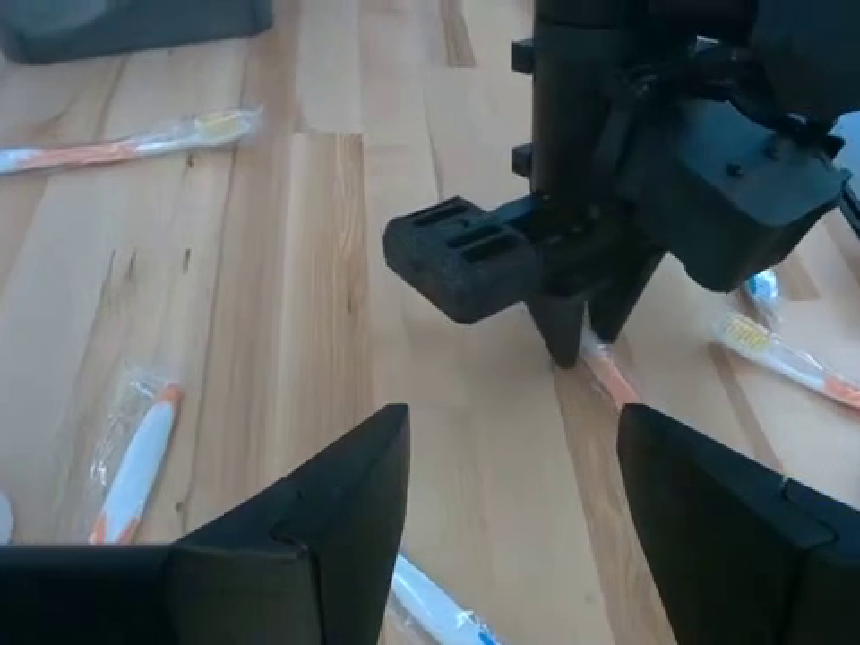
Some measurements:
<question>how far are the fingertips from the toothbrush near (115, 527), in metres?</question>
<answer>0.190</answer>
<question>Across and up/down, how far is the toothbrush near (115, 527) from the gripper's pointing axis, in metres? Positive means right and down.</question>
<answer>-0.145, 0.090</answer>
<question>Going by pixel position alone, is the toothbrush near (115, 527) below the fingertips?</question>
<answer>yes</answer>
